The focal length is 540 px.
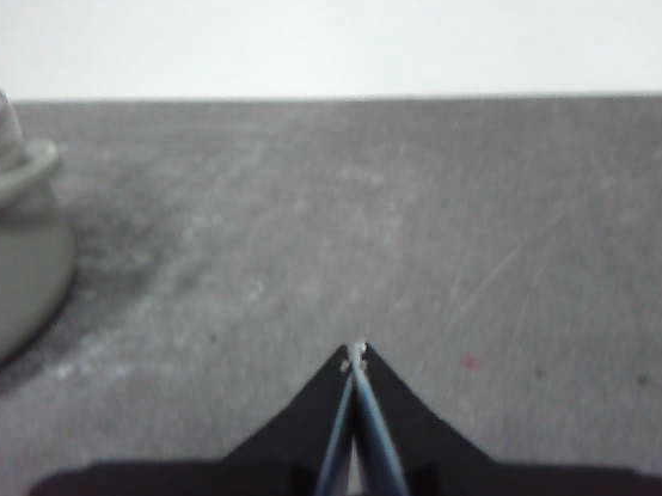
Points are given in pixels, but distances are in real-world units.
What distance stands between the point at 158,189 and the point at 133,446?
0.321 m

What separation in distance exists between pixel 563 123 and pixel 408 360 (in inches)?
16.79

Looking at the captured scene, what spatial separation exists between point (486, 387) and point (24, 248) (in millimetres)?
271

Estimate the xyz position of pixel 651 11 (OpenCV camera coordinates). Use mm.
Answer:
(388, -287, 640)

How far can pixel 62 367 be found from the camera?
0.333 meters

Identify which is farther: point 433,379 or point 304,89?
point 304,89

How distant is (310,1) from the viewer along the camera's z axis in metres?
0.724

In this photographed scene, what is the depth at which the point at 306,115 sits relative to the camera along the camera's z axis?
712mm

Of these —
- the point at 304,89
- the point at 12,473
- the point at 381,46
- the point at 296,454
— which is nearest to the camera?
the point at 296,454

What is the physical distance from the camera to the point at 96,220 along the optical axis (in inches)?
19.66

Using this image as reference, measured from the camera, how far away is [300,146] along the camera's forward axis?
61.7cm

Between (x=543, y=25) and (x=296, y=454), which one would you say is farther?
(x=543, y=25)

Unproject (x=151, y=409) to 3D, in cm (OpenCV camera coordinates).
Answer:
(-9.8, 8.8, 29.8)

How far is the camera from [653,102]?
2.119 feet

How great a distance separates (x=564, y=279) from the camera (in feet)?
1.185

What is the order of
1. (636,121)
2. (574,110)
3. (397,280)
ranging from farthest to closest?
(574,110) → (636,121) → (397,280)

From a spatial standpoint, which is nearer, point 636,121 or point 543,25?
point 636,121

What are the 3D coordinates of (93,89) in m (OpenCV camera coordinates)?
(-0.365, -0.245, 0.855)

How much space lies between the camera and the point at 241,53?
2.553ft

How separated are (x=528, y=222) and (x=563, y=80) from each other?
36.8 cm

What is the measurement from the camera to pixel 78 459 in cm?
27.4

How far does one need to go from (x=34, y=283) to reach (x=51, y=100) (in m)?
0.654

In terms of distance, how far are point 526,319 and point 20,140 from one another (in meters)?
0.324
